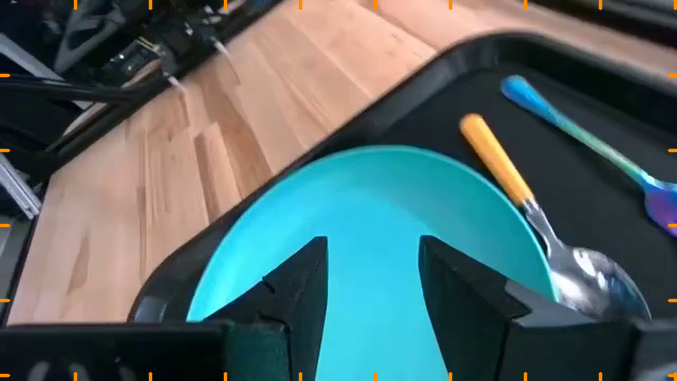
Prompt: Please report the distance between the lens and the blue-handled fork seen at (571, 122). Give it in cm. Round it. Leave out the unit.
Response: 25

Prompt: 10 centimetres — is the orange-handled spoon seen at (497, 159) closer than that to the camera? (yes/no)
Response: No.

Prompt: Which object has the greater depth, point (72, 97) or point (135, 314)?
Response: point (72, 97)

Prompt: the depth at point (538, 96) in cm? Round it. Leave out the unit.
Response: 28

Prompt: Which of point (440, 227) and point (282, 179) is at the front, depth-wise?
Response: point (440, 227)

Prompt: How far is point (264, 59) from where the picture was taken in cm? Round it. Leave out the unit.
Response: 54

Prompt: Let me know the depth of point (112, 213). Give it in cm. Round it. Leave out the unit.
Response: 48

